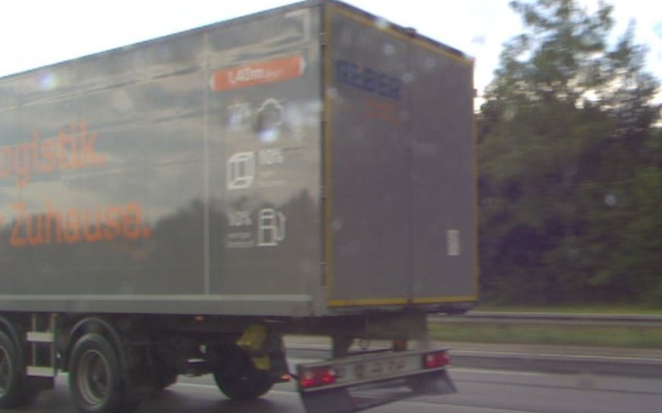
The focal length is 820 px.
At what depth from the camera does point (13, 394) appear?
12385mm

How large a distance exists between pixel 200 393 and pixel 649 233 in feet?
80.7

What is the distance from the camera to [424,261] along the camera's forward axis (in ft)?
23.3

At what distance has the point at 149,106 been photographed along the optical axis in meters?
9.33

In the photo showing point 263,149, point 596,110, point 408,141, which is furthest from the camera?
point 596,110

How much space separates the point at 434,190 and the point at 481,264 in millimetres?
1108

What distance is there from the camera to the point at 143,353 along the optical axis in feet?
30.0

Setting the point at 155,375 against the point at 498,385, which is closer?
the point at 498,385

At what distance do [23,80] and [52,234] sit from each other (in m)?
1.90

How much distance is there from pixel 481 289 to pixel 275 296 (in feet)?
6.41

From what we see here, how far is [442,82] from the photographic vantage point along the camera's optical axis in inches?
296

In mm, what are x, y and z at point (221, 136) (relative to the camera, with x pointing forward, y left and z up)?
(8619, 1034, 647)

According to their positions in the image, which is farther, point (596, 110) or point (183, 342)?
point (596, 110)

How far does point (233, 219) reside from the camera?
330 inches

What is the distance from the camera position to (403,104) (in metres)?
7.10

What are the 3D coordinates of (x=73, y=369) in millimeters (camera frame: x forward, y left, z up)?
(10321, 2931, -1849)

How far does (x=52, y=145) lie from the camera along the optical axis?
10627 mm

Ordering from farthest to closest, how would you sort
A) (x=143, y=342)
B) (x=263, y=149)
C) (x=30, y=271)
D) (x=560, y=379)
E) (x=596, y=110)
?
(x=596, y=110)
(x=560, y=379)
(x=30, y=271)
(x=143, y=342)
(x=263, y=149)

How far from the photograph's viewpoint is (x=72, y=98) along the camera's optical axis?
10.4m

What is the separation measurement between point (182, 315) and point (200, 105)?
6.70ft

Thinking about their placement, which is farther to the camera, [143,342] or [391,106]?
[143,342]

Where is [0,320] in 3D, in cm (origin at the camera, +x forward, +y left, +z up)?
(1085, 387, -136)

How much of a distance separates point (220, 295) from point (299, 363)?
8.15 feet
